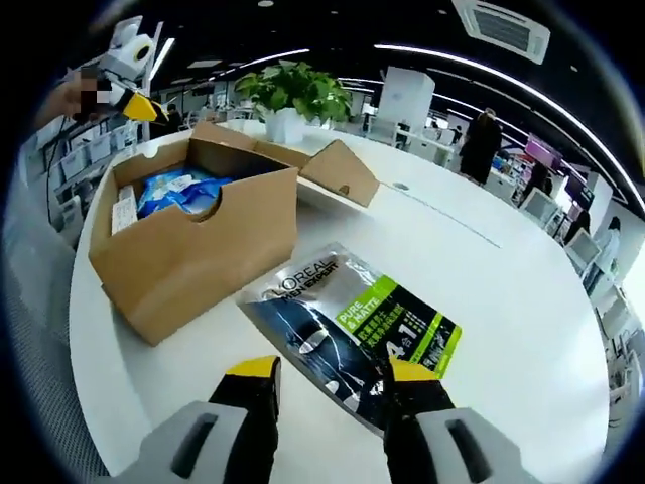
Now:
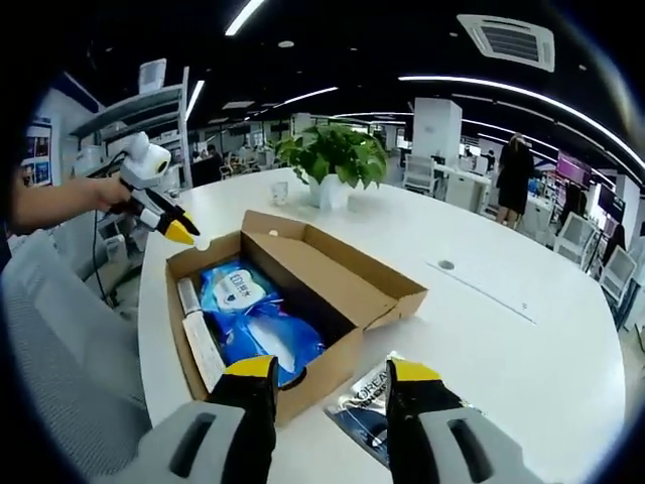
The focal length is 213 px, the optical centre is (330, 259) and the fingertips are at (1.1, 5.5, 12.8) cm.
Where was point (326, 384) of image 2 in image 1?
[244, 255]
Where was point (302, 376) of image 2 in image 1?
[218, 203]
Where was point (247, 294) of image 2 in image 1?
[184, 186]
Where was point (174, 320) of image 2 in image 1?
[104, 210]
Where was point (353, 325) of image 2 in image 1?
[287, 166]
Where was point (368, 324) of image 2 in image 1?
[304, 167]
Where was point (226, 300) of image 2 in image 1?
[162, 195]
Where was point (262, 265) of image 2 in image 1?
[206, 166]
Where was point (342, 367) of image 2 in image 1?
[269, 243]
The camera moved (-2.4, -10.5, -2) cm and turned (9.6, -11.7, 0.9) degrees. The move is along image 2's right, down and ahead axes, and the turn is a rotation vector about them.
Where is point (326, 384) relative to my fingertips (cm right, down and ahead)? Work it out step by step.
In image 1: (244, 255)
Lens distortion: too large to triangulate
Estimated depth ≈ 18.8 cm
Right of the camera ≈ -0.5 cm
Down from the camera ≈ 12.5 cm
From the fingertips = (right, down, depth) - fingertips = (-0.5, 12.5, 18.8) - (1.1, 5.5, 12.8) = (-1.6, 7.0, 6.0) cm
Between the fingers? no
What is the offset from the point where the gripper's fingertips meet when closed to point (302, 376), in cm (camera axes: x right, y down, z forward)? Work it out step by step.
In image 1: (218, 203)
Lens distortion: too large to triangulate
Estimated depth ≈ 15.1 cm
Right of the camera ≈ -2.2 cm
Down from the camera ≈ 9.3 cm
From the fingertips = (right, down, depth) - fingertips = (-2.2, 9.3, 15.1) - (1.1, 5.5, 12.8) = (-3.3, 3.8, 2.3) cm
Between the fingers? no
